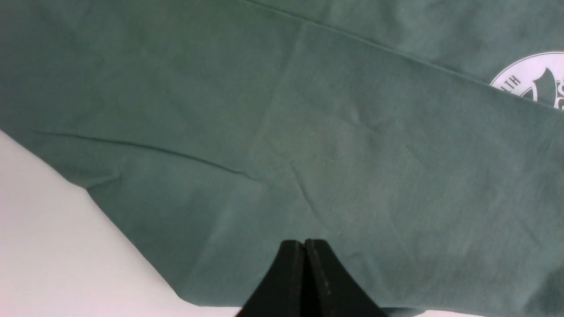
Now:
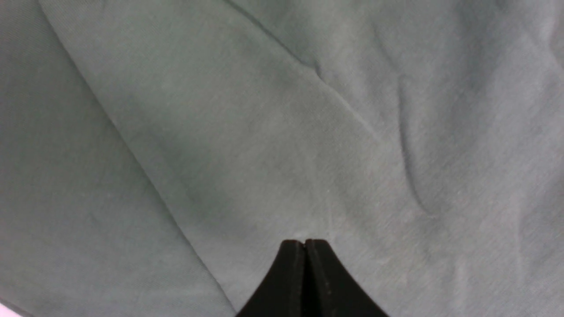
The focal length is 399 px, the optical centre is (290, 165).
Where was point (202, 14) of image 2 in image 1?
[194, 144]
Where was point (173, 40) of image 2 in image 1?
[179, 161]
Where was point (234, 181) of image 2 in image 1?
[218, 239]
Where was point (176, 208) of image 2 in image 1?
[182, 263]
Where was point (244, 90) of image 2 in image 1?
[221, 182]
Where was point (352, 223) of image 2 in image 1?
hidden
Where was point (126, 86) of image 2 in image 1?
[151, 190]
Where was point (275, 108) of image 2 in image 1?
[240, 190]
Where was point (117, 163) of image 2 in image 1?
[146, 239]
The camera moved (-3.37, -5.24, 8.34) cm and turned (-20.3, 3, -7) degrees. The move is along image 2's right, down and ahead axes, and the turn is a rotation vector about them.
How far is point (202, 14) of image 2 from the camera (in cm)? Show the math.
Same point in image 1: (194, 144)
Lens distortion: small
With the camera's turn undone = (194, 144) rotated by (20.3, -3, 7) degrees = (174, -23)
Shift in y = -23 - 14 = -37 px
Pixels from centre = -23 - 165 = -188 px
Depth = (focal length * move down - pixels from centre * move ahead) / shift = (399 * (-5.24) - (-188) * 8.34) / (-37) = (-2090.76 - (-1567.92)) / (-37) = -522.84 / (-37) = 14.1 cm
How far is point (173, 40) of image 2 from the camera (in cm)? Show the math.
Same point in image 1: (179, 161)
Lens distortion: small
With the camera's turn undone = (179, 161) rotated by (20.3, -3, 7) degrees = (157, -5)
Shift in y = -5 - 40 = -45 px
Pixels from centre = -5 - 165 = -170 px
Depth = (focal length * move down - pixels from centre * move ahead) / shift = (399 * (-5.24) - (-170) * 8.34) / (-45) = (-2090.76 - (-1417.8)) / (-45) = -672.96 / (-45) = 15.0 cm
